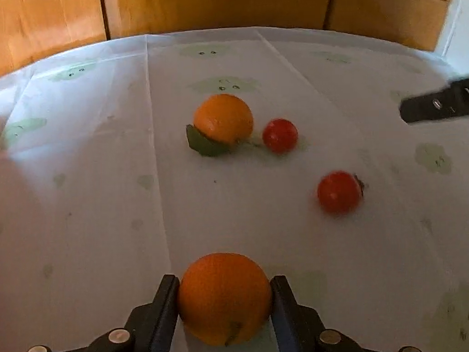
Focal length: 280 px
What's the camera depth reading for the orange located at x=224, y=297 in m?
about 0.095 m
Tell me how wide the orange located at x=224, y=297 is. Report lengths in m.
about 0.035 m
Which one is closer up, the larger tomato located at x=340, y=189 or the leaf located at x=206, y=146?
the larger tomato
